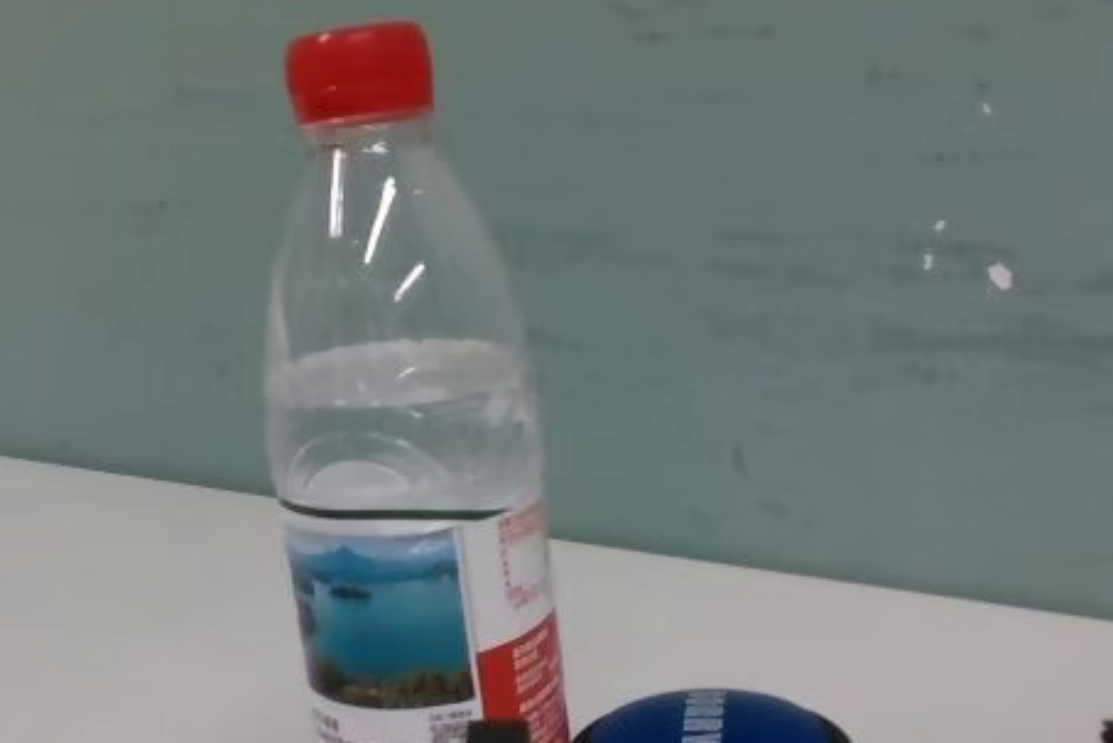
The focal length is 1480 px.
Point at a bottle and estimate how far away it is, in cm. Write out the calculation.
Position in the image: (403, 442)
Opposite edges: (273, 475), (541, 442)
Size in the image = √((541 - 273)² + (475 - 442)²) = 270 px
Real size ≈ 6.1 cm
Distance = focal length × real size / size in the image = 1480 × 6.1 / 270 = 33.4 cm
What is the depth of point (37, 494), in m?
0.867
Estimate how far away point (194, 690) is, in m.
0.563
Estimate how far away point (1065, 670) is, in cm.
50.4
